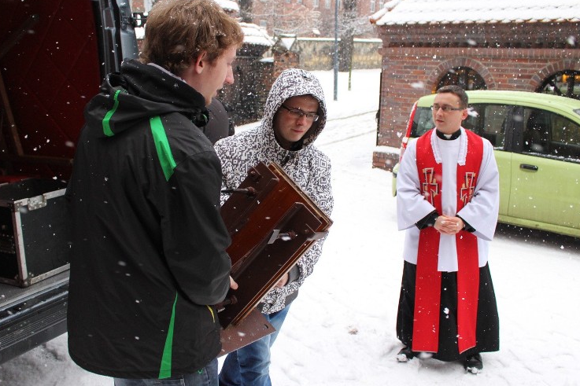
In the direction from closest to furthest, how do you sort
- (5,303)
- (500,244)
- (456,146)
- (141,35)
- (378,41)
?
1. (5,303)
2. (456,146)
3. (500,244)
4. (141,35)
5. (378,41)

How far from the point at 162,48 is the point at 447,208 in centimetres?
229

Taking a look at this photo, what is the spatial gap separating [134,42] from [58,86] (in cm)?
119

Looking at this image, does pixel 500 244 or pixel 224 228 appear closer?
pixel 224 228

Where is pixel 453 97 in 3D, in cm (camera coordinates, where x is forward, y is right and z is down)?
(333, 101, -59)

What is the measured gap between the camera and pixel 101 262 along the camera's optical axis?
1507 mm

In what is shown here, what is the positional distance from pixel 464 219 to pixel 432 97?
13.9 feet

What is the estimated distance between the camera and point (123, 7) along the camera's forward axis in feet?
10.3

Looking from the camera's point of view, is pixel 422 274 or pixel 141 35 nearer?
pixel 422 274

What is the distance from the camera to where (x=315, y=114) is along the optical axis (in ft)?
7.65

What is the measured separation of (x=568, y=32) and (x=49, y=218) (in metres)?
7.82

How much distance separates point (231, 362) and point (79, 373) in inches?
43.7

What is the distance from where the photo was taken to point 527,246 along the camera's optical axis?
20.2ft

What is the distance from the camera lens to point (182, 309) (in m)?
1.55

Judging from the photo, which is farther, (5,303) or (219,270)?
(5,303)

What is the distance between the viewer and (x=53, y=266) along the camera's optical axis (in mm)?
3341

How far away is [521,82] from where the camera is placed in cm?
862

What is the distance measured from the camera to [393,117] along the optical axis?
9.81 m

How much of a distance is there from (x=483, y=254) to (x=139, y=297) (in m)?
2.53

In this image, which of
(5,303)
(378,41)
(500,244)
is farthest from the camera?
(378,41)

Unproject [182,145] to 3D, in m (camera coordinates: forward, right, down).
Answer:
(1.42, -0.29, -0.13)

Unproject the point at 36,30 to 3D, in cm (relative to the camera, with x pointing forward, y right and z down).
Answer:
(402, -194, -125)

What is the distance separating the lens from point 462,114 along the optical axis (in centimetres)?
337
